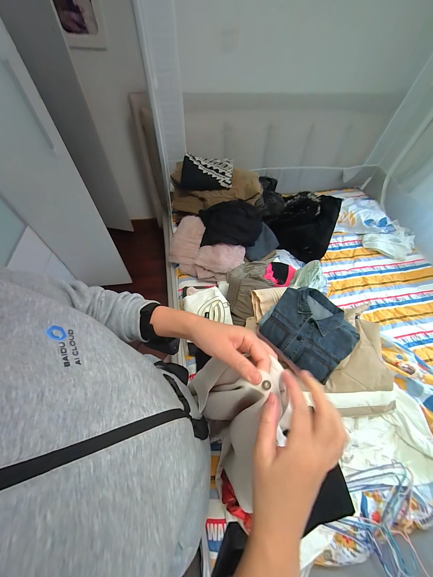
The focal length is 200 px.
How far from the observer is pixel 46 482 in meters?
0.141

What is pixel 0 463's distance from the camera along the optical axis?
0.130 m

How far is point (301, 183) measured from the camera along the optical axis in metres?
1.704

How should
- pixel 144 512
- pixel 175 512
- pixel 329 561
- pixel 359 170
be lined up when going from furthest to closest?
pixel 359 170 > pixel 329 561 > pixel 175 512 > pixel 144 512

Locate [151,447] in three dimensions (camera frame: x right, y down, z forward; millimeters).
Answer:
(-66, 160, 204)

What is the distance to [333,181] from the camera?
68.14 inches

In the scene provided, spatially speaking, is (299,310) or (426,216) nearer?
(299,310)

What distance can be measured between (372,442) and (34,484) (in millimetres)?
1075

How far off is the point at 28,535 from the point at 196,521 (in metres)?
0.320

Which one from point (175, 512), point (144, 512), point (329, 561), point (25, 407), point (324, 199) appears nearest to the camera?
point (25, 407)

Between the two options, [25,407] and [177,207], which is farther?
[177,207]

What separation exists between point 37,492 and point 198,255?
1.093 metres

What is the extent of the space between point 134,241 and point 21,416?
2.019m

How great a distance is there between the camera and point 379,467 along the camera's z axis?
763 mm

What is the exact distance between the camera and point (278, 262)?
1.278 meters

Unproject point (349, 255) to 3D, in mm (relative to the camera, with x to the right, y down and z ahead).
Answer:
(950, -233, 1448)

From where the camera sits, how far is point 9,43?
585 mm

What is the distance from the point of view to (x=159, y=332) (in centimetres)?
34.8

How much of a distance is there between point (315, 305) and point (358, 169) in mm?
1563

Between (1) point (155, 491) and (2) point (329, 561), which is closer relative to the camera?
(1) point (155, 491)

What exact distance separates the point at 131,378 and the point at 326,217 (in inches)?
60.46

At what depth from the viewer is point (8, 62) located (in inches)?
24.20

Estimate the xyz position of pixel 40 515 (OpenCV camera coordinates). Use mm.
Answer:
(-114, 147, 131)
